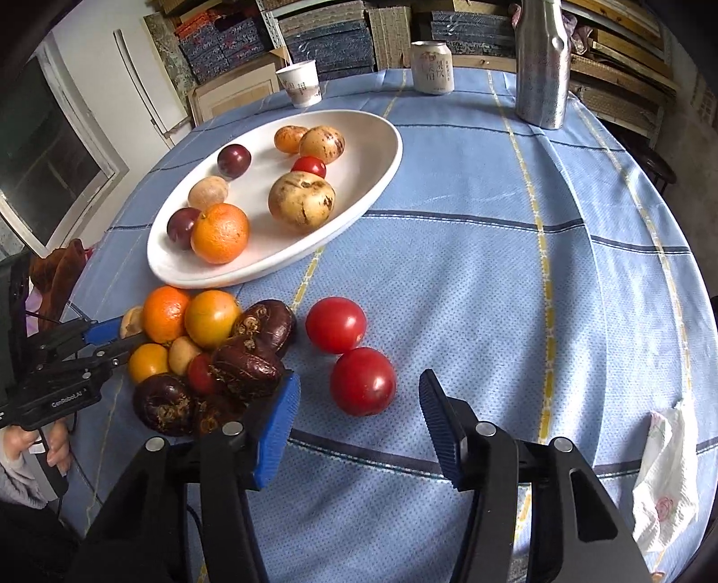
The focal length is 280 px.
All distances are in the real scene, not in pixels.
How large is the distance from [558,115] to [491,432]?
0.381 meters

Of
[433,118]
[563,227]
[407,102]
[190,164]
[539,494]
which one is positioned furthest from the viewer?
[190,164]

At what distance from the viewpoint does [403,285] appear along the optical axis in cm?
16.8

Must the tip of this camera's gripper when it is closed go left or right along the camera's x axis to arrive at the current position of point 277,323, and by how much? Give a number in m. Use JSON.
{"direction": "left", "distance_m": 0.047}

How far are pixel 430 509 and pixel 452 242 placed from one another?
0.160m

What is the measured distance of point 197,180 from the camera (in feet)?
0.875

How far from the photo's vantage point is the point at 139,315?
0.171 m

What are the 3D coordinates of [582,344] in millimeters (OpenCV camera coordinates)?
(120, 21, 113)

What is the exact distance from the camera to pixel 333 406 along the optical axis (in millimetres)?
140

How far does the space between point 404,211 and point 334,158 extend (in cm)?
9.7

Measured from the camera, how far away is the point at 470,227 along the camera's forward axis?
7.06 inches

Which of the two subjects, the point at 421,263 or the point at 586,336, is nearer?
the point at 586,336

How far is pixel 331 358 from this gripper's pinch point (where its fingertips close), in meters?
0.031

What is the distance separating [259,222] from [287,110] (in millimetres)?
348

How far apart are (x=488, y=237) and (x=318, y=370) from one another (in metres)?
0.140

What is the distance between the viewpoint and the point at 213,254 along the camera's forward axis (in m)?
0.175

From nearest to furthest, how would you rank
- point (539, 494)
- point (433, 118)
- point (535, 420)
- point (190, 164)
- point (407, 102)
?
point (539, 494) < point (535, 420) < point (433, 118) < point (407, 102) < point (190, 164)

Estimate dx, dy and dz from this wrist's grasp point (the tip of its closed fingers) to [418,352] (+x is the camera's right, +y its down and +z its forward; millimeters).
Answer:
(29, -12, 15)

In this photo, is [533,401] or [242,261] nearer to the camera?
[533,401]

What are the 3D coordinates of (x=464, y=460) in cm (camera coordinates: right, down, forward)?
(2.8, 4.2, 6.3)

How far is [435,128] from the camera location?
10.28 inches

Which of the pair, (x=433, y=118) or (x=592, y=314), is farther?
(x=433, y=118)

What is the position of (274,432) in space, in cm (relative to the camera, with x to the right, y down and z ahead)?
(-2.7, 4.0, 7.8)

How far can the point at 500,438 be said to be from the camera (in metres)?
0.065

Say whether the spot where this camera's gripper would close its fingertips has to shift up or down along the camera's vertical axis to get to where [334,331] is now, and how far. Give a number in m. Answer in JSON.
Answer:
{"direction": "up", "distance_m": 0.024}

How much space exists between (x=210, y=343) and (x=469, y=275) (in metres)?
0.165

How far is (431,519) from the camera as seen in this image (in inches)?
3.89
